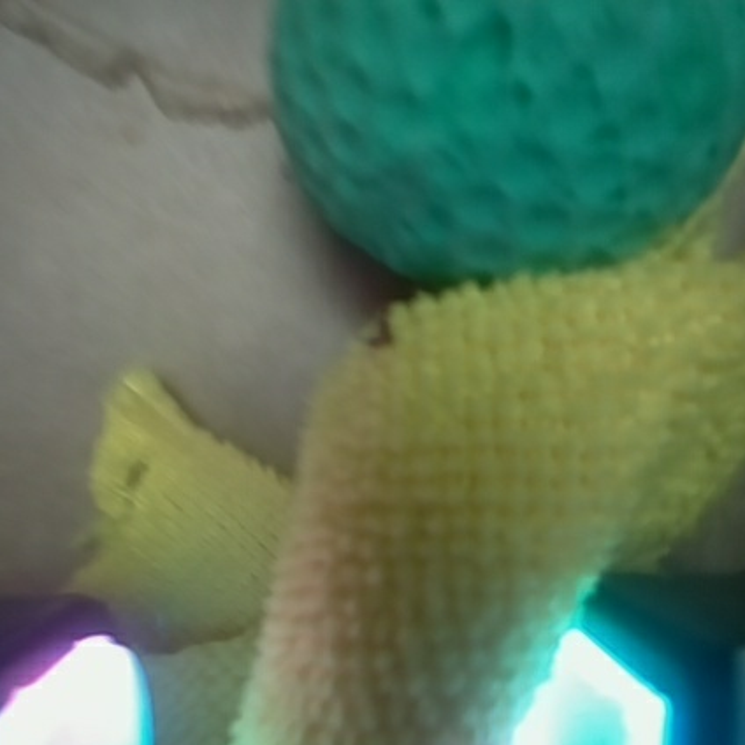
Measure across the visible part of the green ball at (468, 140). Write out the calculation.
True span ≈ 3.7 cm
Edge pixels: (283, 140), (744, 140)
Apparent span = 744 − 283 = 461 px
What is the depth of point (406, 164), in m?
0.045
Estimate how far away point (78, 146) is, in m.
0.066
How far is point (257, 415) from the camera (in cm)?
7.2
